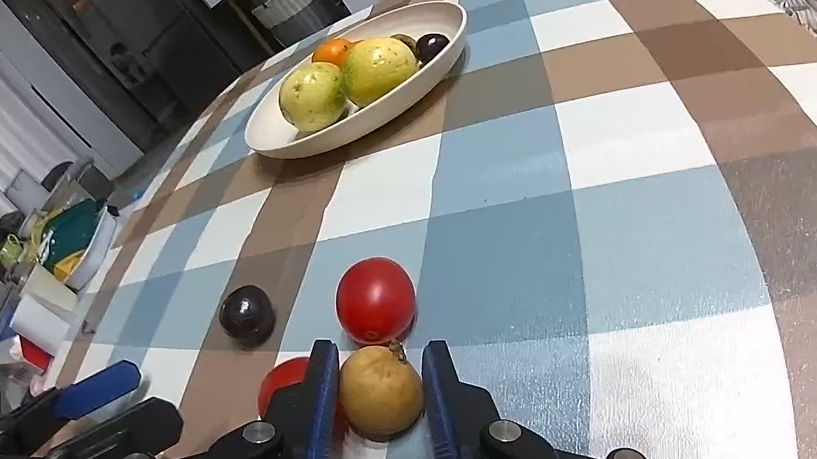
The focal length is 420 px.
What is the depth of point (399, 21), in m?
0.34
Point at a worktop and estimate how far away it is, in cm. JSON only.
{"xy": [662, 219], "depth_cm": 12.7}
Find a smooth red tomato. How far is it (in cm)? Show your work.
Position in the image: (376, 299)
Opposite edges: (335, 303), (415, 298)
Size in the image = √((415 - 335)² + (303 - 298)²) = 80 px
Real size ≈ 3.0 cm
Distance = focal length · real size / size in the image = 420 · 3.0 / 80 = 15.8 cm
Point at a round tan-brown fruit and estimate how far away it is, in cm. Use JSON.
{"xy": [381, 390], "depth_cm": 12.0}
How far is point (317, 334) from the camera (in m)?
0.18
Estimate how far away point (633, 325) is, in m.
0.11
